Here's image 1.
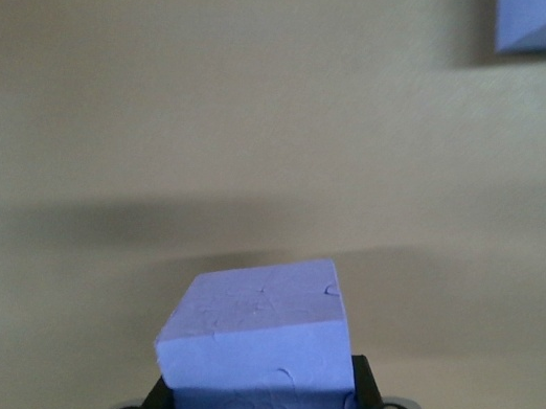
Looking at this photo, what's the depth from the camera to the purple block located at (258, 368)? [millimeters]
approximately 117 mm
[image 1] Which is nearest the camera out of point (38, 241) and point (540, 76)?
point (540, 76)
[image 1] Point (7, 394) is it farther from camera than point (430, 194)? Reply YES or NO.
YES
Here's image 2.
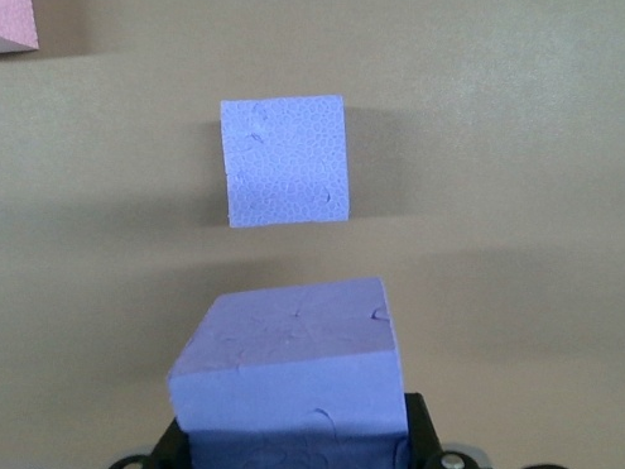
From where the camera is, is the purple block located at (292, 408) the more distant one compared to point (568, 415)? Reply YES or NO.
NO
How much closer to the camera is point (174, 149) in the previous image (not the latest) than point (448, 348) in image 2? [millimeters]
54 mm
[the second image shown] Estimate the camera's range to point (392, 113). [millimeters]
approximately 289 mm
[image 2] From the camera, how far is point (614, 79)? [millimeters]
approximately 277 mm
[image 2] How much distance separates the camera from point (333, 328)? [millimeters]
approximately 134 mm
